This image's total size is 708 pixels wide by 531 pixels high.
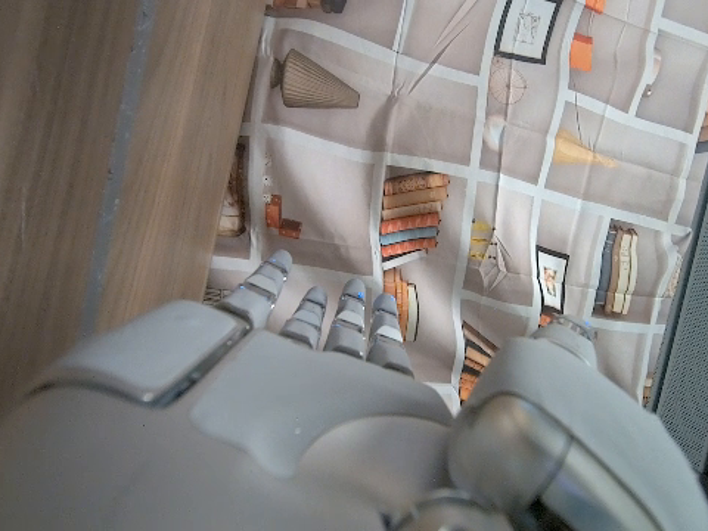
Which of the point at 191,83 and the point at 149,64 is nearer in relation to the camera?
the point at 149,64

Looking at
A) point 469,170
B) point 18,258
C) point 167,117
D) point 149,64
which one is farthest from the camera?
point 469,170

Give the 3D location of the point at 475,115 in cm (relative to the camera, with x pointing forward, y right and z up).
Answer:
(54.0, 20.4, 22.9)

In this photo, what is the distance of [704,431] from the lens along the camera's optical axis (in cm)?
101.5

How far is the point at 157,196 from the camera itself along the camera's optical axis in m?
0.313

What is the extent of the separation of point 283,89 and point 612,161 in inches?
23.42

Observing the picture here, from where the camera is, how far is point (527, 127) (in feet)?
1.793

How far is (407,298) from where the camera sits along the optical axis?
553 mm

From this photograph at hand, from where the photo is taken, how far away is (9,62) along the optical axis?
0.542 ft

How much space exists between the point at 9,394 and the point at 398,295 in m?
0.444

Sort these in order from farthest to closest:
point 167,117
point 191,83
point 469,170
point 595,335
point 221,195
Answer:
point 595,335 → point 469,170 → point 221,195 → point 191,83 → point 167,117

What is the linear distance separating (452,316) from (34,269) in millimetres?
526

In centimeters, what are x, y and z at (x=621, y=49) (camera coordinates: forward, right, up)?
(56.9, 48.3, 35.8)

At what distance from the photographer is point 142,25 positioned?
0.816ft

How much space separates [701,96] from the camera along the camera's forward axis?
0.594 metres

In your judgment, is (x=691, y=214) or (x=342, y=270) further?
(x=691, y=214)

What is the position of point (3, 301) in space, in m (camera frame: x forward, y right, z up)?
(0.185, -0.182, -0.018)

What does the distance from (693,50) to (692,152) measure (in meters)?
0.172

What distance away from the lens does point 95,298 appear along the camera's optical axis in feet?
0.847

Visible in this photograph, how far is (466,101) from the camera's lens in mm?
543

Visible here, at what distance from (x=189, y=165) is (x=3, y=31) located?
8.07 inches

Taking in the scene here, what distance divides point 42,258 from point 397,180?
0.440 m

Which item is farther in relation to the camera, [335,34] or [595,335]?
[595,335]
